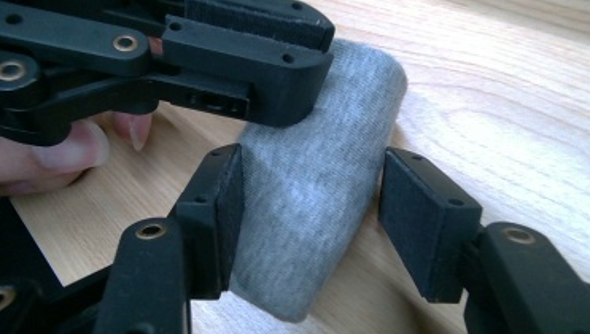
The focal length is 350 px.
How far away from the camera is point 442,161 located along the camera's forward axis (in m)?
0.112

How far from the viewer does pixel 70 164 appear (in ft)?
0.416

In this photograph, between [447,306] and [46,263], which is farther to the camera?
[46,263]

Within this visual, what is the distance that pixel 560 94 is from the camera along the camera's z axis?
0.109m

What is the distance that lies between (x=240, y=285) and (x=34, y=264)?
0.386 ft

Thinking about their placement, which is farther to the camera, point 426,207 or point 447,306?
point 447,306

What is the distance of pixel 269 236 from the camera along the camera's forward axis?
8.7cm

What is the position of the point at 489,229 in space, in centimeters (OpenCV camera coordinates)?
(3.6, 1.2, 6.4)

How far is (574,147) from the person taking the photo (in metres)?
0.102

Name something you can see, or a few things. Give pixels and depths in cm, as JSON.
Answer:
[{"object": "folded grey knit cloth", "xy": [322, 186], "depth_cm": 8.6}]

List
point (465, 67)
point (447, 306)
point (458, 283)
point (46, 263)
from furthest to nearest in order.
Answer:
point (46, 263), point (465, 67), point (447, 306), point (458, 283)

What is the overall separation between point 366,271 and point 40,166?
117mm

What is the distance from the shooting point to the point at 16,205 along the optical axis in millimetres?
164

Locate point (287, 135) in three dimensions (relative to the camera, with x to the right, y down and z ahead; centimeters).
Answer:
(-0.2, -0.8, 8.9)

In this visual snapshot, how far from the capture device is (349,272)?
4.27 inches

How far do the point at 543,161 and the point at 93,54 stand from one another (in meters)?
0.123

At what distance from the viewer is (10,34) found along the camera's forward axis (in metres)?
0.071

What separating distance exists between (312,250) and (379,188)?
33mm
